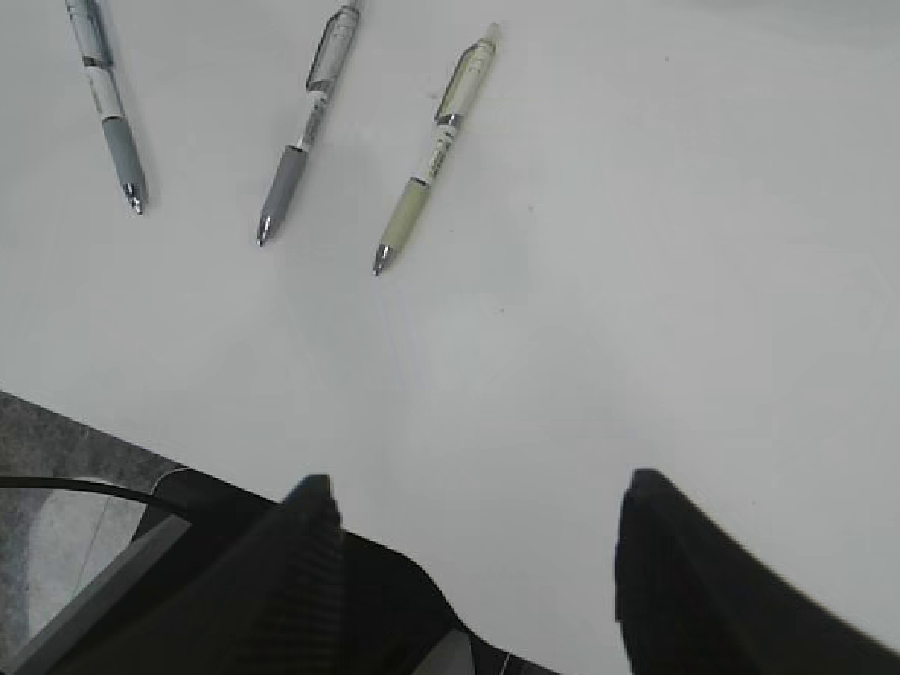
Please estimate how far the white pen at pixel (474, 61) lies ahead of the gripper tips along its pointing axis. 12.6 in
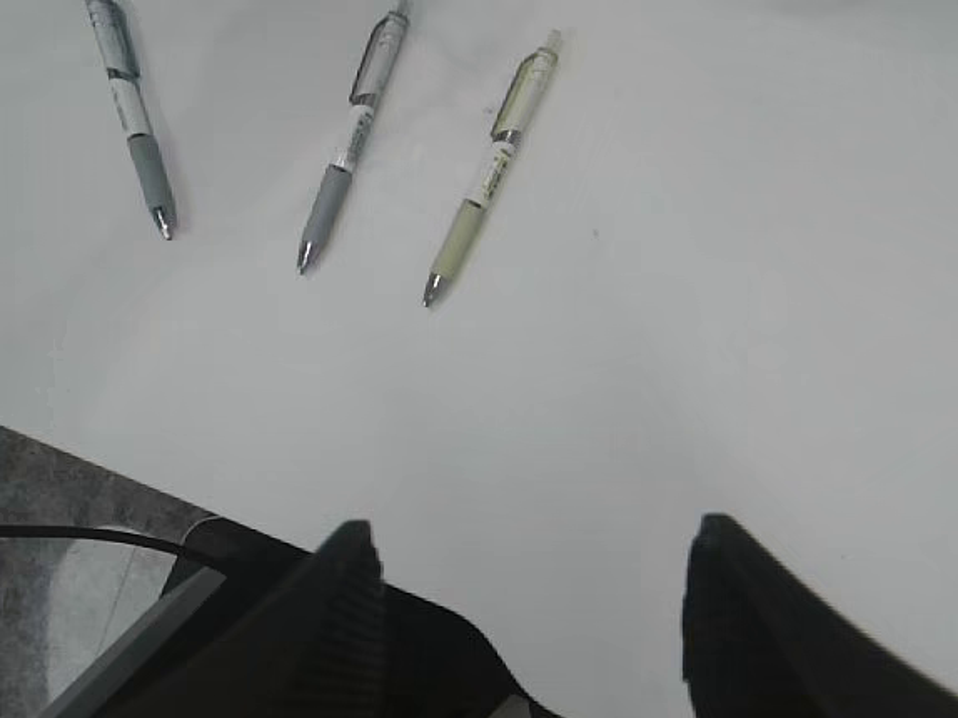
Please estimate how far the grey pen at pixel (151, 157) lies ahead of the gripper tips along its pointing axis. 12.9 in
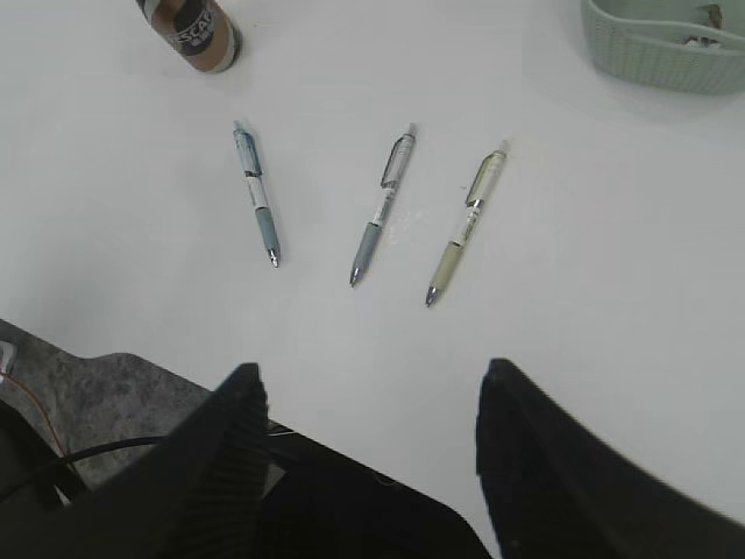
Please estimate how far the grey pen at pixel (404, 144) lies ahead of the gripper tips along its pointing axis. 14.9 in
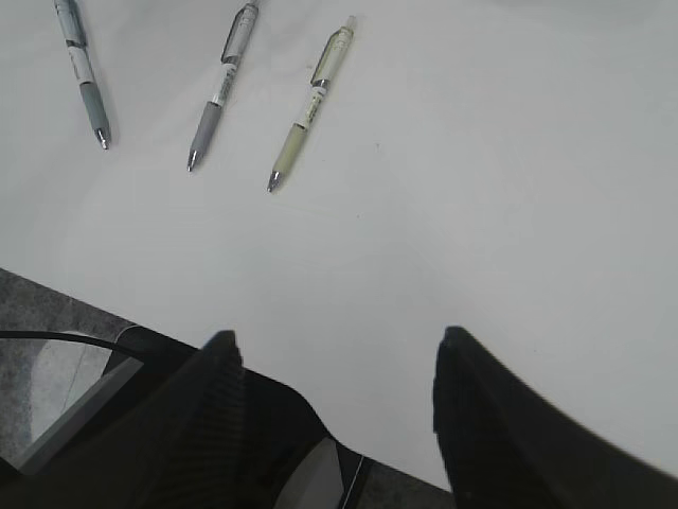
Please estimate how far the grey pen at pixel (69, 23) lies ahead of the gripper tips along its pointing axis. 14.2 in
